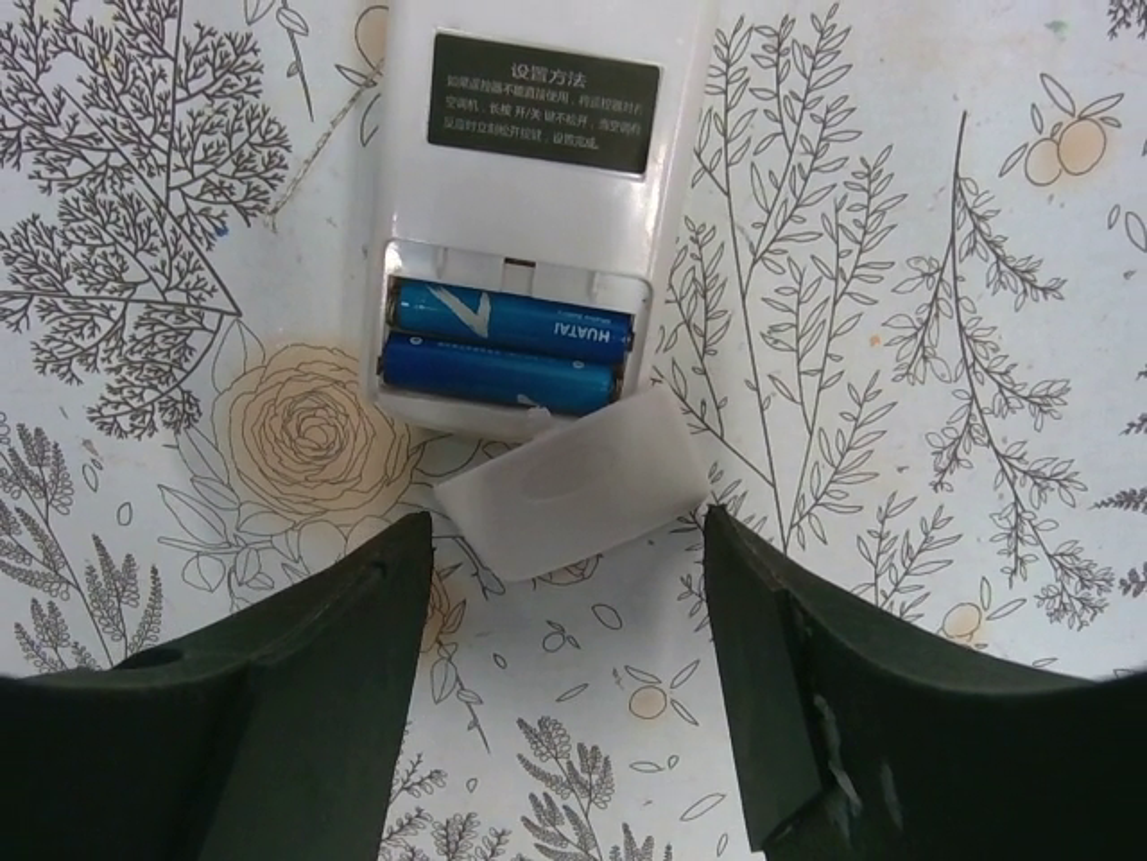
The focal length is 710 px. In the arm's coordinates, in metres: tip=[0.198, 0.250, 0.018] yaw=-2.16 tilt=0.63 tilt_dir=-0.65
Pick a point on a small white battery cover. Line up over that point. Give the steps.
Small white battery cover: at (603, 479)
Going straight down, the gripper lands at: (567, 528)
Gap right in the picture ~ 0.007 m
Gap up in the picture ~ 0.013 m
Picture right, in the arm's axes = (cos(yaw), sin(yaw)) = (cos(-2.16), sin(-2.16)) = (-0.556, -0.831)
Picture up, in the arm's axes = (-sin(yaw), cos(yaw)) = (0.831, -0.556)
Move = gap right * picture right + gap up * picture up = 0.007 * (-0.556, -0.831) + 0.013 * (0.831, -0.556) = (0.007, -0.013) m
Target = tip + move = (0.198, 0.250) + (0.007, -0.013) = (0.205, 0.237) m
Distance to move = sqrt(0.007**2 + (-0.013)**2) = 0.015 m
Lined up before moving (within 0.02 m)? 0.015 < 0.02, so yes
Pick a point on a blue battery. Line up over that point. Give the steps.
Blue battery: at (508, 321)
Going straight down, the gripper lands at: (567, 528)
Gap right in the picture ~ -0.011 m
Gap up in the picture ~ 0.045 m
Picture right, in the arm's axes = (cos(yaw), sin(yaw)) = (cos(-2.16), sin(-2.16)) = (-0.556, -0.831)
Picture up, in the arm's axes = (-sin(yaw), cos(yaw)) = (0.831, -0.556)
Move = gap right * picture right + gap up * picture up = -0.011 * (-0.556, -0.831) + 0.045 * (0.831, -0.556) = (0.044, -0.016) m
Target = tip + move = (0.198, 0.250) + (0.044, -0.016) = (0.242, 0.234) m
Distance to move = sqrt(0.044**2 + (-0.016)**2) = 0.047 m
Lined up before moving (within 0.02 m)? 0.047 >= 0.02, so no
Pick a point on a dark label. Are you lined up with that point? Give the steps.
Dark label: at (511, 99)
Going straight down, the gripper lands at: (567, 528)
Gap right in the picture ~ -0.009 m
Gap up in the picture ~ 0.080 m
Picture right, in the arm's axes = (cos(yaw), sin(yaw)) = (cos(-2.16), sin(-2.16)) = (-0.556, -0.831)
Picture up, in the arm's axes = (-sin(yaw), cos(yaw)) = (0.831, -0.556)
Move = gap right * picture right + gap up * picture up = -0.009 * (-0.556, -0.831) + 0.080 * (0.831, -0.556) = (0.071, -0.037) m
Target = tip + move = (0.198, 0.250) + (0.071, -0.037) = (0.269, 0.213) m
Distance to move = sqrt(0.071**2 + (-0.037)**2) = 0.080 m
Lined up (within 0.02 m)? 0.080 >= 0.02, so no
